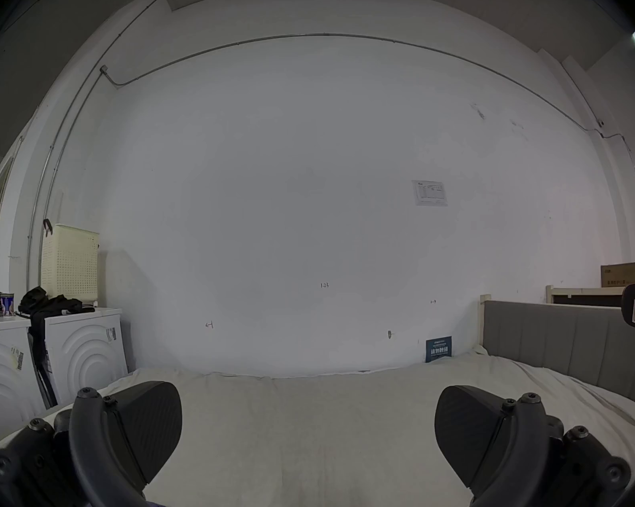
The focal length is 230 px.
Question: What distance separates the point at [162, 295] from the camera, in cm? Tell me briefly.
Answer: About 114.1 cm from the camera.

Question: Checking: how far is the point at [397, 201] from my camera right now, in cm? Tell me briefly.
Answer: About 123.3 cm from the camera.

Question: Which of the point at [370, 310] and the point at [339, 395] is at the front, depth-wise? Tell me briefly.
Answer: Closer: the point at [339, 395]

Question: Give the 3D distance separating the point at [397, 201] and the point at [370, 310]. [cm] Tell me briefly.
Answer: About 63.0 cm apart.

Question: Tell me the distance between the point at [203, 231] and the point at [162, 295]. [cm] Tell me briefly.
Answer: Looks like 46.5 cm.

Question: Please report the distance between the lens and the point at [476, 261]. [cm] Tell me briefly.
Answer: Roughly 119.2 cm from the viewpoint.

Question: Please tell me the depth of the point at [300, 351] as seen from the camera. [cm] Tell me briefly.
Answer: Looks like 110.7 cm.

